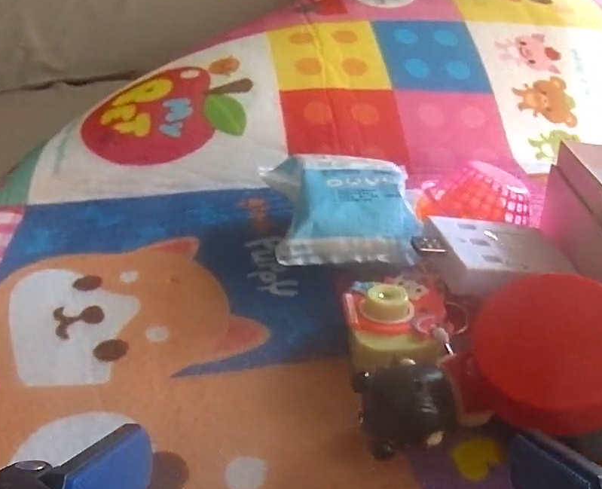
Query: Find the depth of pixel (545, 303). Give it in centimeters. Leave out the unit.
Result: 19.3
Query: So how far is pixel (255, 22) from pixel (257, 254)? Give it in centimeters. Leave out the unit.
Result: 31.5
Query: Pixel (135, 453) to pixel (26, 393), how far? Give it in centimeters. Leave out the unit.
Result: 13.2
